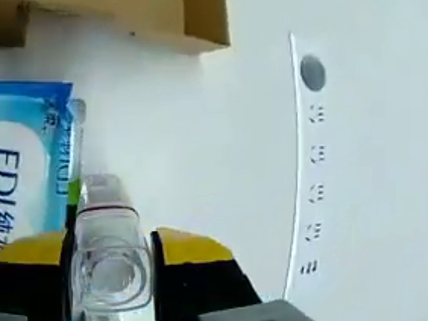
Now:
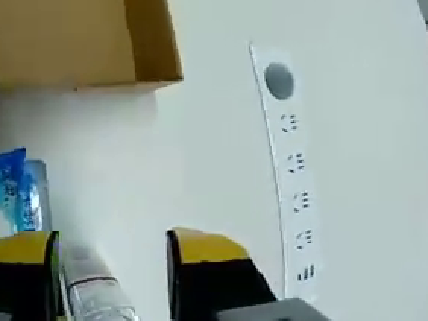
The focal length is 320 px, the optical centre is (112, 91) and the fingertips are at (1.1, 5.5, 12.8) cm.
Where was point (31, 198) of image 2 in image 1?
[70, 129]
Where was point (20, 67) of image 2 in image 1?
out of view
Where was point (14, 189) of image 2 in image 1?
[55, 119]
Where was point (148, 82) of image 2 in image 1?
[197, 39]
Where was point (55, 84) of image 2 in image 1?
[114, 19]
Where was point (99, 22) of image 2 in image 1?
out of view
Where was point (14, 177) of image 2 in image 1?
[58, 107]
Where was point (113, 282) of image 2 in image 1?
[130, 212]
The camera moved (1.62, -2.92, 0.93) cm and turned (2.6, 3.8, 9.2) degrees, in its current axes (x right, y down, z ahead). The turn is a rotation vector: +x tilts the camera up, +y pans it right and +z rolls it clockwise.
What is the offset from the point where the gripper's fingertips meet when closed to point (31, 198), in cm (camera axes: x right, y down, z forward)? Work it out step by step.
Same point in image 1: (70, 129)
Lens distortion: too large to triangulate
Depth by eye ≈ 19.1 cm
Right of the camera ≈ -5.2 cm
Down from the camera ≈ 6.8 cm
Offset = (right, down, depth) - fingertips = (-5.2, 6.8, 19.1) - (1.1, 5.5, 12.8) = (-6.3, 1.3, 6.3) cm
Is that point where the fingertips would close? no
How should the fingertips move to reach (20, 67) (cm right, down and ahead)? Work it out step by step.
Same point in image 1: out of view, so can't triangulate
Depth by eye ≈ 18.6 cm
Right of the camera ≈ -5.5 cm
Down from the camera ≈ -1.4 cm
Offset = (right, down, depth) - fingertips = (-5.5, -1.4, 18.6) - (1.1, 5.5, 12.8) = (-6.6, -6.9, 5.8) cm
Is that point where the fingertips would close? no
